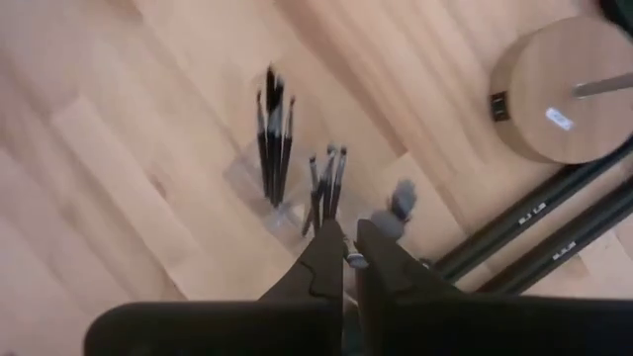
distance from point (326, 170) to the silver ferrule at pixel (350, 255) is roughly 10 inches
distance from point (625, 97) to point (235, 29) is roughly 15 inches
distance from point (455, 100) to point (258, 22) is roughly 8 inches
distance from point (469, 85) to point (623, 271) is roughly 10 inches
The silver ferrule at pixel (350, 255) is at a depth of 3 inches.
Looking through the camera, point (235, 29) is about 12 inches away.
